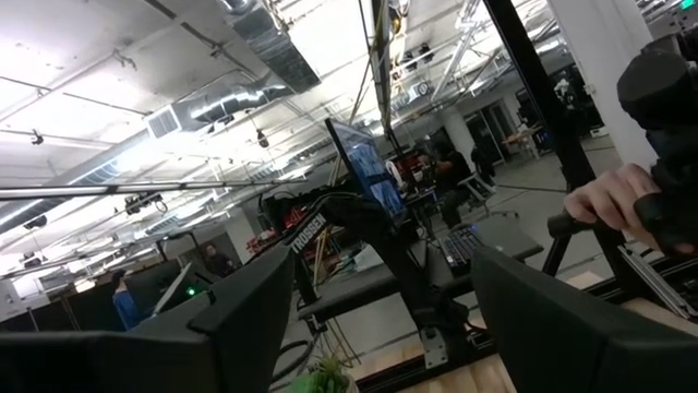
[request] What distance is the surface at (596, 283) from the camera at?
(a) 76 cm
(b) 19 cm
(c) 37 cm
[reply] (a)
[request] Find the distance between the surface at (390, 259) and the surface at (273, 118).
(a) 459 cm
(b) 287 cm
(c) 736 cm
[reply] (a)
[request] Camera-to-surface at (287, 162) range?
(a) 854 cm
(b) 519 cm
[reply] (b)
